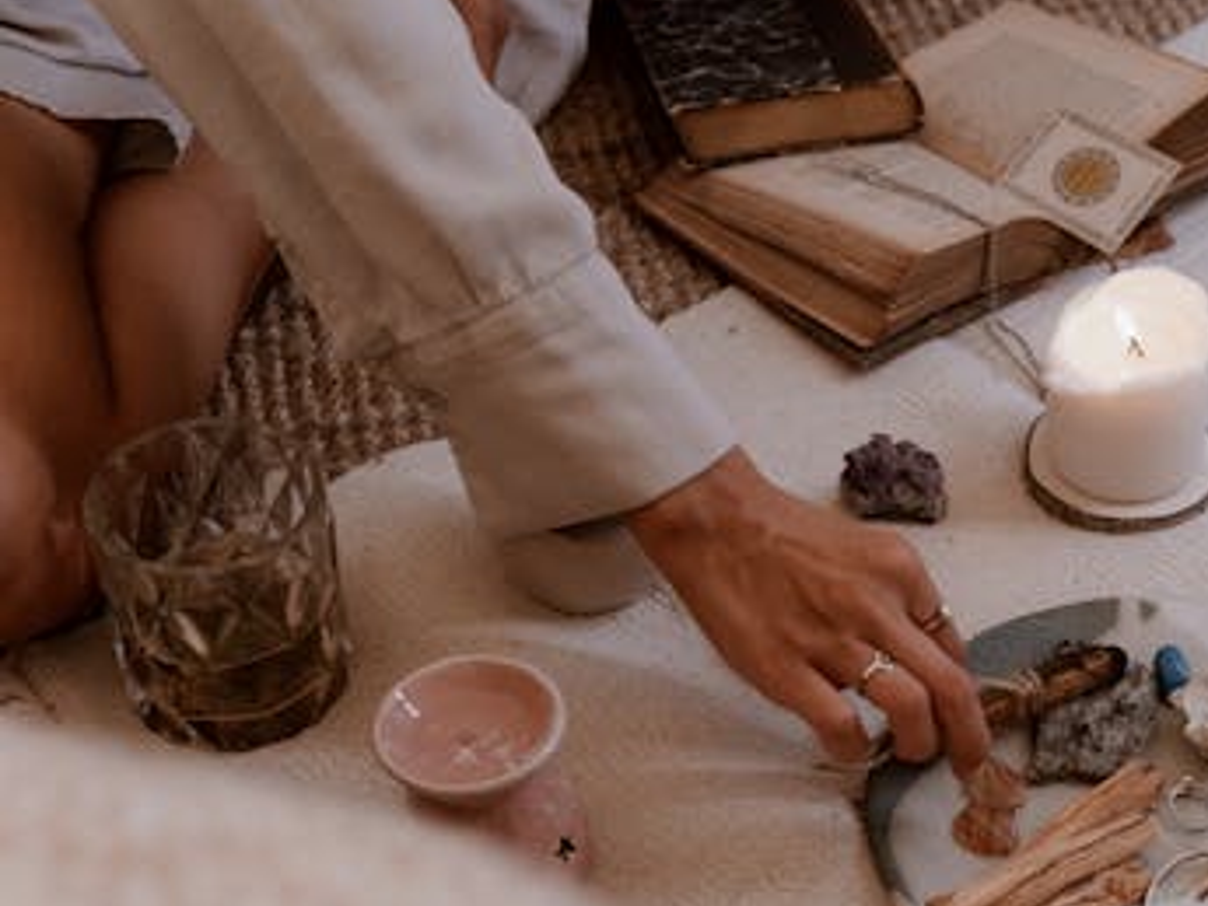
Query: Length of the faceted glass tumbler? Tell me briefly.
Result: 4.7 inches or so.
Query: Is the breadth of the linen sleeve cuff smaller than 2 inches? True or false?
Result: False
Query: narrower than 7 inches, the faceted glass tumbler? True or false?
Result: True
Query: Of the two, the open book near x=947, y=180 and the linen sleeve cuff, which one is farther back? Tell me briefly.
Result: Farther: the open book
